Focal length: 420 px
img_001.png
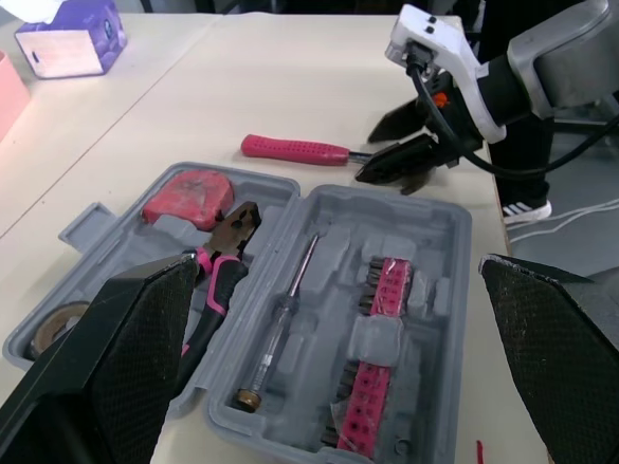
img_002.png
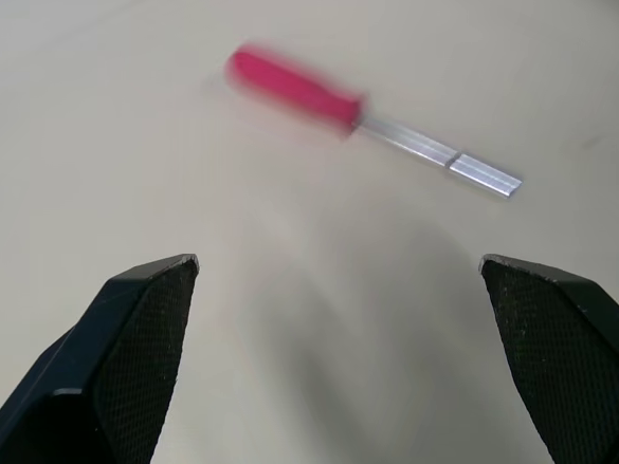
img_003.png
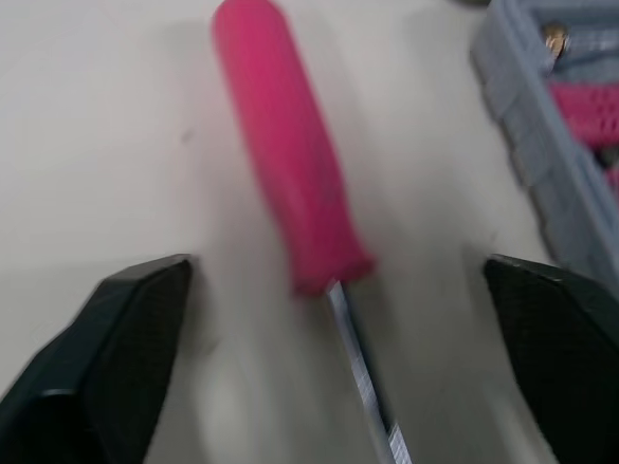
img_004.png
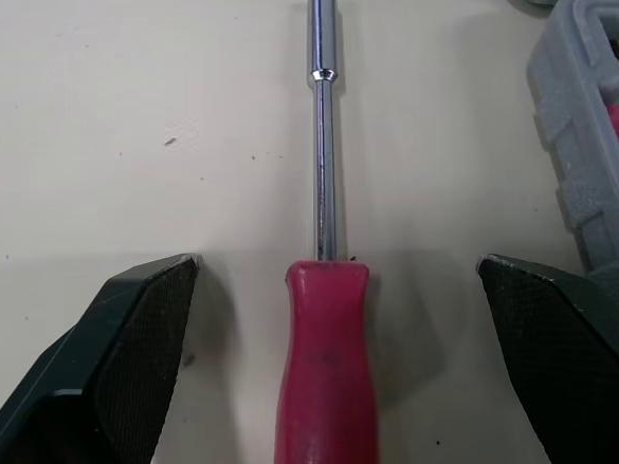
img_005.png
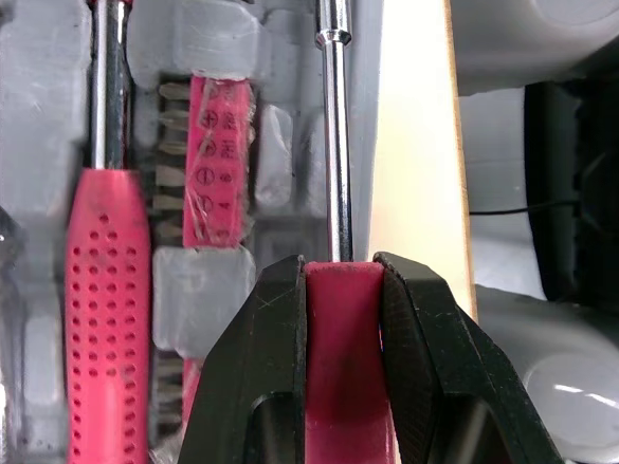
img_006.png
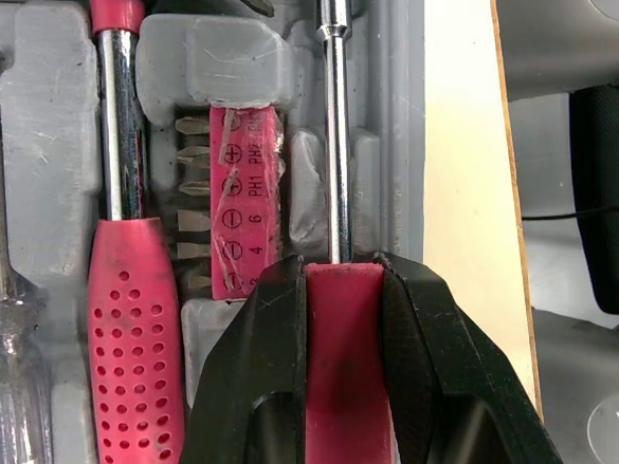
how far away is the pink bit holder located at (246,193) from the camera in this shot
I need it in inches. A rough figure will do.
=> Depth: 4 inches.
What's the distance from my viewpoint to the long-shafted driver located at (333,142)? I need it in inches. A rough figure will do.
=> 4 inches, roughly.
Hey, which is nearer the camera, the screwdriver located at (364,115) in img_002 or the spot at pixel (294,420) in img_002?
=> The spot at pixel (294,420) in img_002, I think.
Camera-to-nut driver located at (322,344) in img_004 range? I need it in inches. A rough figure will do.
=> Depth: 3 inches.
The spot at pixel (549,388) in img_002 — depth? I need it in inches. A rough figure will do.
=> Estimated at 3 inches.
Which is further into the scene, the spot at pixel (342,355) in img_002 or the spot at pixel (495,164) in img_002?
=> The spot at pixel (495,164) in img_002 lies farther out.
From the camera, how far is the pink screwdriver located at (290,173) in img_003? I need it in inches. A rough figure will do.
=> 4 inches from the camera.
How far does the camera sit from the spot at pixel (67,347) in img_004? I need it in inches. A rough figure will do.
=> Approximately 2 inches.
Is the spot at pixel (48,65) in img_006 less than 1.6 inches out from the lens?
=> No.
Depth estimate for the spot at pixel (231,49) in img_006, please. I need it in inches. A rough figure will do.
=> About 4 inches from the camera.
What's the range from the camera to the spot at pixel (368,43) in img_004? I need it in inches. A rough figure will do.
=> 5 inches, roughly.
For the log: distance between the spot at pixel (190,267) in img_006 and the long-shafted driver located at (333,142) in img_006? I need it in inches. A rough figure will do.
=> Somewhere around 2 inches.
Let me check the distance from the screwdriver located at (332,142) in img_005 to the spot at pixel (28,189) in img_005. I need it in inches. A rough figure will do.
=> The distance is about 3 inches.
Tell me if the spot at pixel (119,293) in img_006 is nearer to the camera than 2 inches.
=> No.
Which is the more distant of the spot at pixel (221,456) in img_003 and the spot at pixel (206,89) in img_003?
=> I think the spot at pixel (206,89) in img_003.
